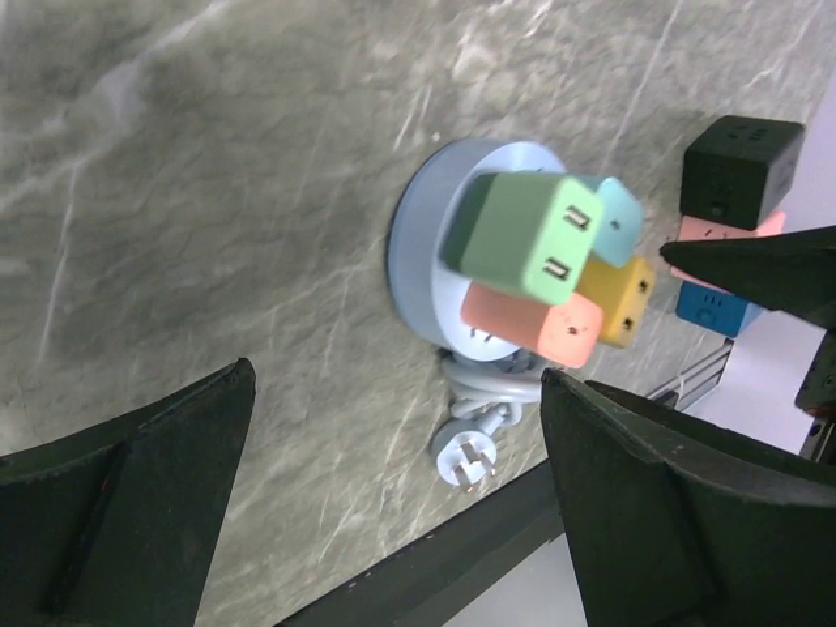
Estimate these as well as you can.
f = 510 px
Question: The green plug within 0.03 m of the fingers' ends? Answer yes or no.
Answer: No.

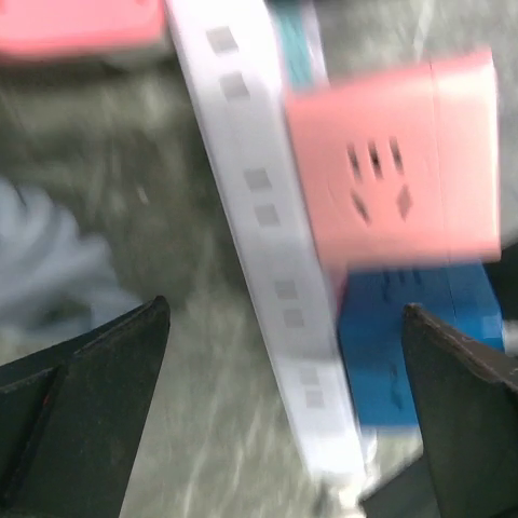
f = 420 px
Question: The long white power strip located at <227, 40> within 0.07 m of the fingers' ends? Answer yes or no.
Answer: No.

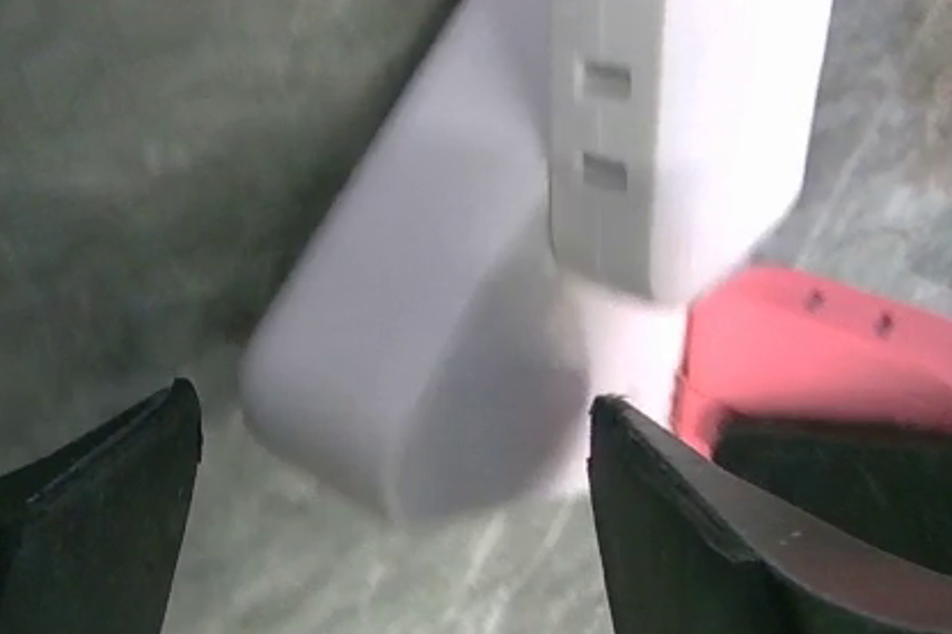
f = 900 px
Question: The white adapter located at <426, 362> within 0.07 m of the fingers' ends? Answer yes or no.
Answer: Yes.

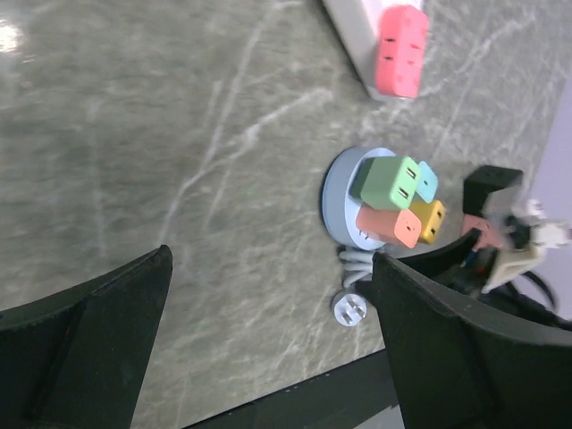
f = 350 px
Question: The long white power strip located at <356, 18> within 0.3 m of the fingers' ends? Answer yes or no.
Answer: Yes.

